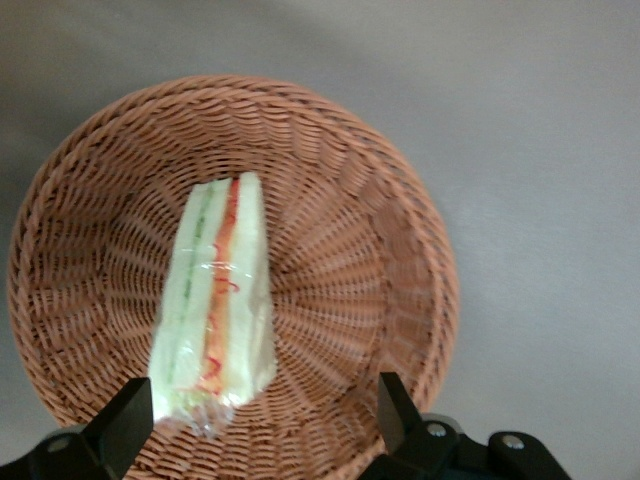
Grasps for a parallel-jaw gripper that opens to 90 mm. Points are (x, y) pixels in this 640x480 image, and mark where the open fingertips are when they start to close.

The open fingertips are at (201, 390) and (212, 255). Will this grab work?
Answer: No

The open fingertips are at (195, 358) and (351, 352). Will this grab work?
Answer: No

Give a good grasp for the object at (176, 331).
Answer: [[139, 333], [277, 315]]

